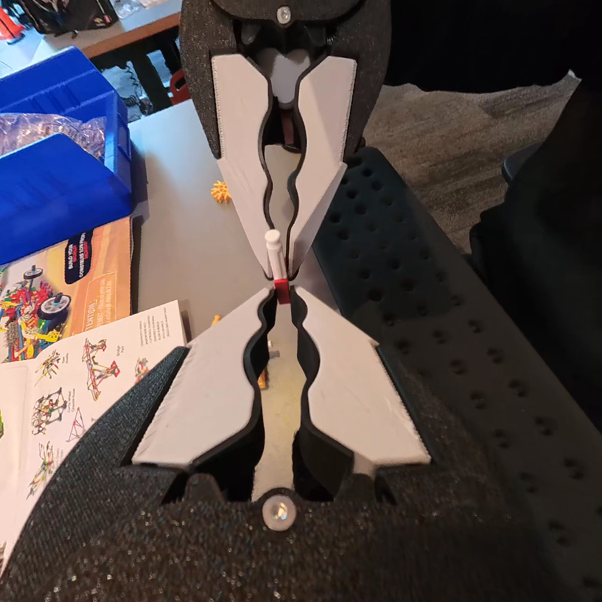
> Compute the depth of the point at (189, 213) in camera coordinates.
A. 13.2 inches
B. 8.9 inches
A
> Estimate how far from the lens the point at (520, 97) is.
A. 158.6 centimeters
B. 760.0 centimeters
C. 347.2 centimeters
A
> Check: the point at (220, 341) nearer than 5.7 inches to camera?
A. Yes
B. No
A
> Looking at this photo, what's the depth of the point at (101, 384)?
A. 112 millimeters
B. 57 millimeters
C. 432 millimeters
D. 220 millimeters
D
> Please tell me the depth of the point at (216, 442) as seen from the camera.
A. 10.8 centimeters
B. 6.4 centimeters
B
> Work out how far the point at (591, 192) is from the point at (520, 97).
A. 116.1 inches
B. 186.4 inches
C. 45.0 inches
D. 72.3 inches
D
